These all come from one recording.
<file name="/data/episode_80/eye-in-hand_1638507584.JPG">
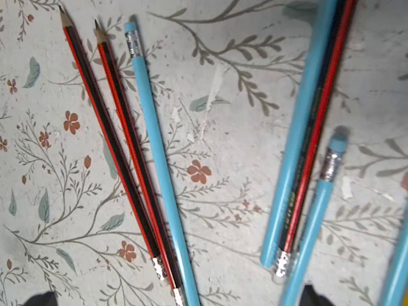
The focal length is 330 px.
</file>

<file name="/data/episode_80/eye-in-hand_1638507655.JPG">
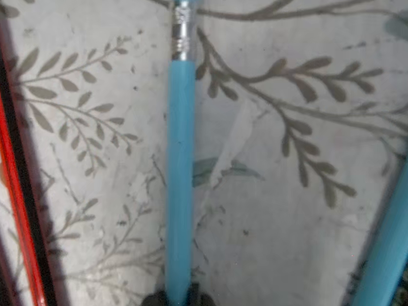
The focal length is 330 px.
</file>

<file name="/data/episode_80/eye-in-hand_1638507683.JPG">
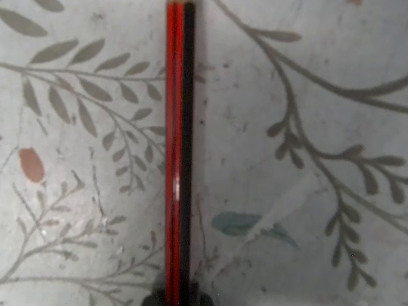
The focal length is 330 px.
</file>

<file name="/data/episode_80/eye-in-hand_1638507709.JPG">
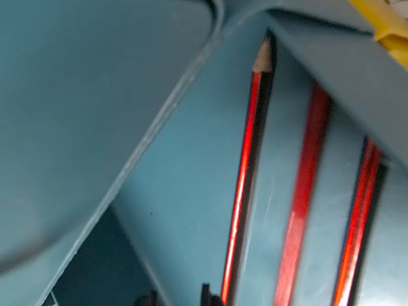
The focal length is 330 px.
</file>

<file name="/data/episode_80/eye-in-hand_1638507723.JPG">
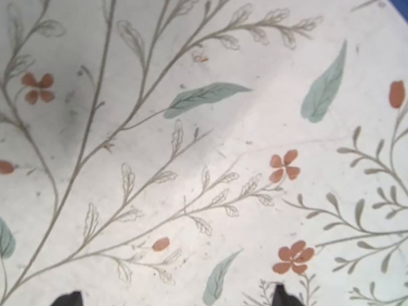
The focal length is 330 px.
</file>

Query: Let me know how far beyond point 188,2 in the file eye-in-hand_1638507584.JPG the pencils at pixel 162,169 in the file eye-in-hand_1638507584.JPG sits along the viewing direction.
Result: Roughly 30 millimetres
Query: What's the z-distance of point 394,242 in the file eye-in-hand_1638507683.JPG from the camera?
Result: Roughly 95 millimetres
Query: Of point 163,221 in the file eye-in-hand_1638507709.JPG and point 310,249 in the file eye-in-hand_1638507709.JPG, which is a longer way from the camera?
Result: Point 163,221 in the file eye-in-hand_1638507709.JPG
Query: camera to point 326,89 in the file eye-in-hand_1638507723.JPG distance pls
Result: Roughly 134 millimetres
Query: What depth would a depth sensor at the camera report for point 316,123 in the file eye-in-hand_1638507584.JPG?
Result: Roughly 150 millimetres
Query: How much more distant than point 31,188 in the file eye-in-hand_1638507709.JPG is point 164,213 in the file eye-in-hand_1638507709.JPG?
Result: Roughly 127 millimetres
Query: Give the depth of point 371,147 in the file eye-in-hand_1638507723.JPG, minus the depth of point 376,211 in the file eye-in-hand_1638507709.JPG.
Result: 34 millimetres
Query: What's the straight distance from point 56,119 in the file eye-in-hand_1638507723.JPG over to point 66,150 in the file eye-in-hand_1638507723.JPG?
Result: Roughly 12 millimetres
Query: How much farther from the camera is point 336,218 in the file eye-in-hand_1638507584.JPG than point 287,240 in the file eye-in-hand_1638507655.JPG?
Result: 69 millimetres
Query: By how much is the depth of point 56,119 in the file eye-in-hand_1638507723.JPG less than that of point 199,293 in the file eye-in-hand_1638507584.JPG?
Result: 99 millimetres
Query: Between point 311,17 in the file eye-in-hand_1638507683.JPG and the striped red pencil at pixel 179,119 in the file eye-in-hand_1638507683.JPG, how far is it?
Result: Roughly 39 millimetres
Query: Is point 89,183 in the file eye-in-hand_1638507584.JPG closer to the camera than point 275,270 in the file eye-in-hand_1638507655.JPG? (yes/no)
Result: No
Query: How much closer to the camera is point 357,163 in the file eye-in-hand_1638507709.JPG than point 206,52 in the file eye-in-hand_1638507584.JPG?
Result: 58 millimetres
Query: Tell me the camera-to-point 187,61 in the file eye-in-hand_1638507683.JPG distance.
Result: Roughly 79 millimetres
